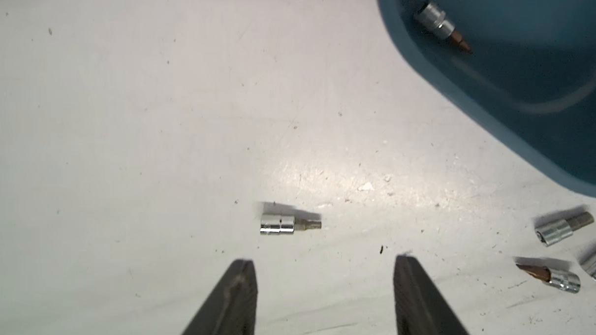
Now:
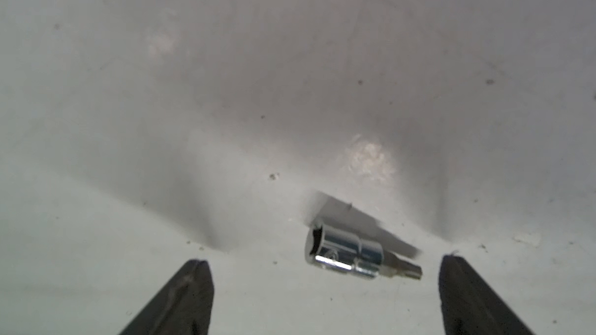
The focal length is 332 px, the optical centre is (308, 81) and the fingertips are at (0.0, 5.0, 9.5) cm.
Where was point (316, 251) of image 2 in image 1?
[260, 229]
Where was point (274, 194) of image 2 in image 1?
[240, 210]
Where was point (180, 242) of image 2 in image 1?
[212, 252]
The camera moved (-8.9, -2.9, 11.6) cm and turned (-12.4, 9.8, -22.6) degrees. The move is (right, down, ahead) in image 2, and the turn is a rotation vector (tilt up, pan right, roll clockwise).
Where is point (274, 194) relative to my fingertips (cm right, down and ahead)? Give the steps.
Match in image 1: (240, 210)
Lens distortion: small
Corrected for the turn = (240, 210) rotated by (12.4, -9.8, 22.6) degrees = (152, 93)
Disparity in x = 152 - 274 = -122 px
Pixels from centre = 152 - 308 = -156 px
Depth = (focal length * move right - pixels from centre * move ahead) / disparity = (332 * (-8.9) - (-156) * 11.6) / (-122) = (-2954.8 - (-1809.6)) / (-122) = -1145.2 / (-122) = 9.4 cm
Right of the camera ~ -1.0 cm
Down from the camera ~ 3.0 cm
From the fingertips = (right, down, depth) - fingertips = (-1.0, 3.0, 9.4) - (0.0, 5.0, 9.5) = (-1.0, -2.0, -0.1) cm
Would closing now pinch that exact spot? no
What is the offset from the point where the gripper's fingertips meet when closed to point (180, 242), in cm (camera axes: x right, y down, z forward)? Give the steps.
Match in image 1: (212, 252)
Lens distortion: small, but non-square pixels can throw off triangulation
Estimated depth ~ 10.7 cm
Right of the camera ~ -4.2 cm
Down from the camera ~ 4.9 cm
From the fingertips = (right, down, depth) - fingertips = (-4.2, 4.9, 10.7) - (0.0, 5.0, 9.5) = (-4.2, -0.1, 1.2) cm
Would closing now pinch that exact spot? maybe
